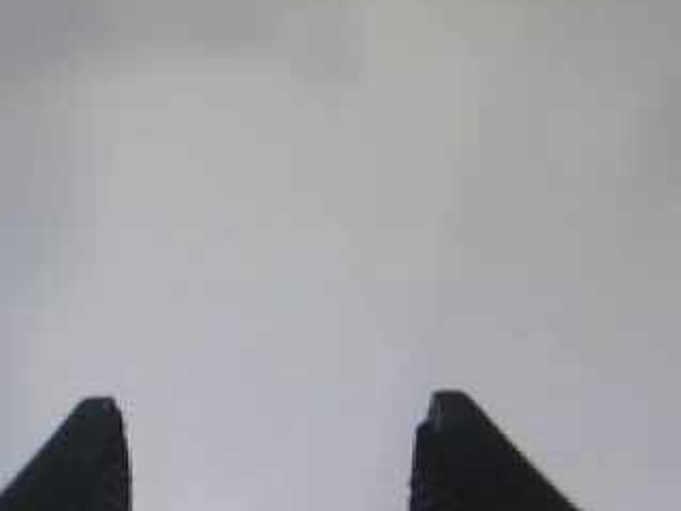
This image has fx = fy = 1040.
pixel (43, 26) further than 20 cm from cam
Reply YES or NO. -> YES.
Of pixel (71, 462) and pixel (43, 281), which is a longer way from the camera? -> Pixel (43, 281).
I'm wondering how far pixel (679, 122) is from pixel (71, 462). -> 26.9 cm.
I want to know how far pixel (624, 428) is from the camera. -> 32.7 cm.
